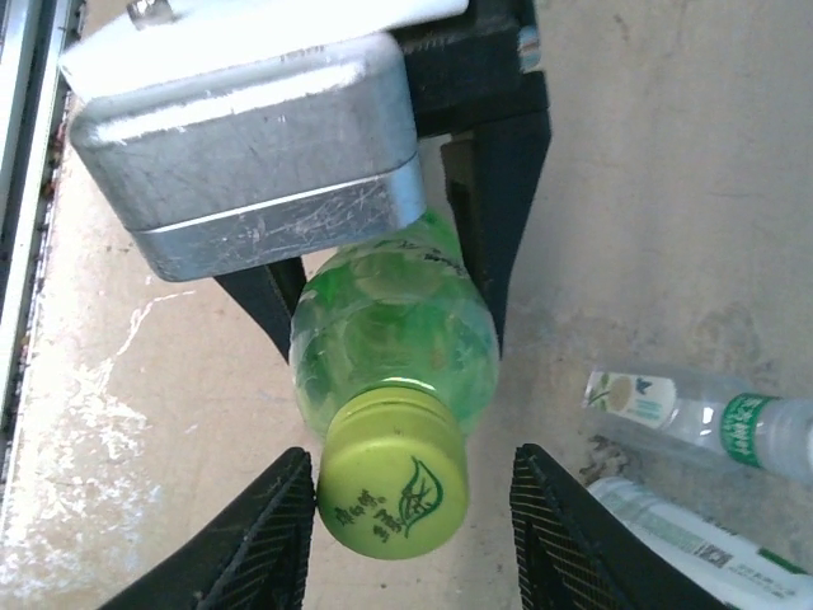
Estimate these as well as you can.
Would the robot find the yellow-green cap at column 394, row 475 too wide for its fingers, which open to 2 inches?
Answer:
no
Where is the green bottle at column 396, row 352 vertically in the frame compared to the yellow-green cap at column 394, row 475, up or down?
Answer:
up
